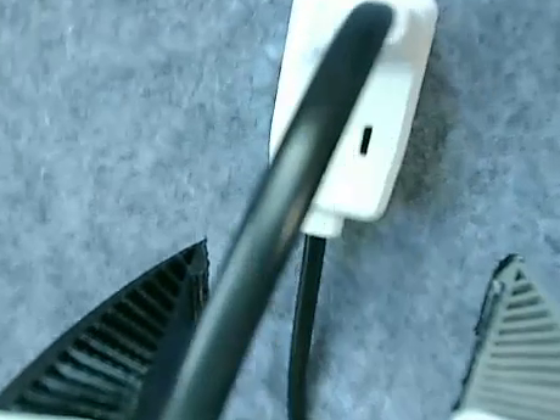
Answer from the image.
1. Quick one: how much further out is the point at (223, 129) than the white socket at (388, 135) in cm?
Relative to the white socket at (388, 135), the point at (223, 129) is further back by 2.2 centimeters.
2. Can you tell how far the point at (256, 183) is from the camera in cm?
Relative to the camera, the point at (256, 183) sits at a depth of 14.7 centimeters.
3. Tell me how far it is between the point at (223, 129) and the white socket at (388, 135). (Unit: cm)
Going straight from the point at (223, 129) to the white socket at (388, 135) covers 4.5 centimeters.
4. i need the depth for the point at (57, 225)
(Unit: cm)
From the viewpoint of this photo, the point at (57, 225) is 16.0 centimeters away.
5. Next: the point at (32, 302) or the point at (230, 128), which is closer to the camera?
Weighing the point at (32, 302) against the point at (230, 128) for camera distance, the nearer is the point at (230, 128).
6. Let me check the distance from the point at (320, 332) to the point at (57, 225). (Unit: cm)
The point at (57, 225) lies at a distance from the point at (320, 332) of about 8.3 centimeters.
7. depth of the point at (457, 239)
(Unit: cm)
The distance from the camera to the point at (457, 239) is 14.3 centimeters.
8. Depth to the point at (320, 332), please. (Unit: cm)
The estimated depth of the point at (320, 332) from the camera is 15.7 centimeters.
